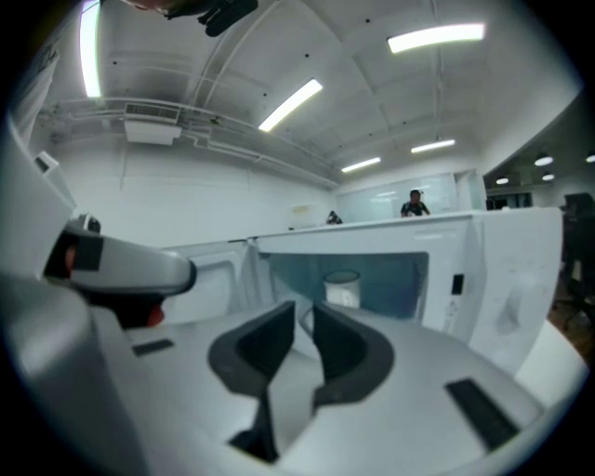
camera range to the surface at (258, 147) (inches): 117.9
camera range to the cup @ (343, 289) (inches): 8.4
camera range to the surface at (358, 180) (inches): 190.5
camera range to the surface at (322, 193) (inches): 196.1
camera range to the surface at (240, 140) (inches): 105.0
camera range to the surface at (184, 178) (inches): 83.2
